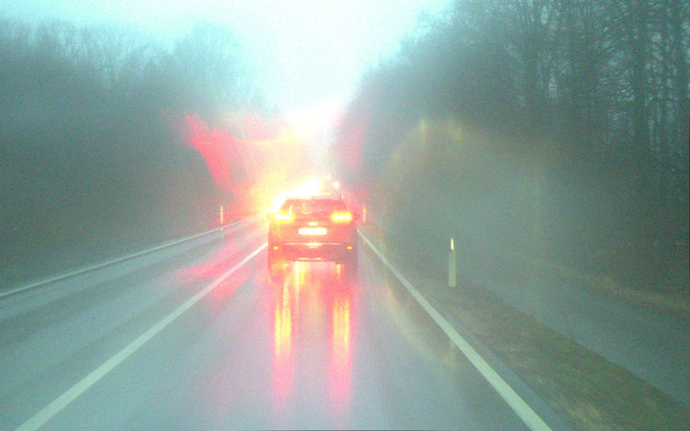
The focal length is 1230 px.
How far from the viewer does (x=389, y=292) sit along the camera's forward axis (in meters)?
22.7

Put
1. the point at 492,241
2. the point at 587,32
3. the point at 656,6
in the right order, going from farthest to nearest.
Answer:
the point at 587,32 > the point at 656,6 > the point at 492,241

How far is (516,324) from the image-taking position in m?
15.3

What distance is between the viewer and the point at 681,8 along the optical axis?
32004 mm

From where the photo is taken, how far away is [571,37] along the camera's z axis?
36.8 metres

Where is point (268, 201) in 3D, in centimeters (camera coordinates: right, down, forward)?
(-138, -17, 2276)

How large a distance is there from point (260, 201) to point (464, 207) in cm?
402

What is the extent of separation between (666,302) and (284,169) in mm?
7244

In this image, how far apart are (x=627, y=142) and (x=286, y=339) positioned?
18.6 m

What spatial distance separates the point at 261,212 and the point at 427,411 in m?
14.3

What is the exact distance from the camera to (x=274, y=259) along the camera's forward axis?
2272 centimetres

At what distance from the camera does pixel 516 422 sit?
8.73 metres

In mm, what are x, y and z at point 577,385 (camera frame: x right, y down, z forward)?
(1955, 1440, 10252)

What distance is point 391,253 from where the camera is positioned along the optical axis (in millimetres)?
22763

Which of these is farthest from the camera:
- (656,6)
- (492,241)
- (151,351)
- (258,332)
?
(656,6)

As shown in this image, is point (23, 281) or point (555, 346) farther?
point (23, 281)

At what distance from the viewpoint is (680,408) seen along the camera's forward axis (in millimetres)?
9649

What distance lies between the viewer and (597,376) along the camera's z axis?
1042 cm

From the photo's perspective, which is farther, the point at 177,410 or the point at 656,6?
the point at 656,6

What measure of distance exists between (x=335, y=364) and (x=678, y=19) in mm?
20602

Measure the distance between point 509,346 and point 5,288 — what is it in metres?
11.2

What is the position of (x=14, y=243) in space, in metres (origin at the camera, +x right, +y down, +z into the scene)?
(-5.63, 0.55, 21.13)

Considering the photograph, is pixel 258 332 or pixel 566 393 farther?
pixel 258 332
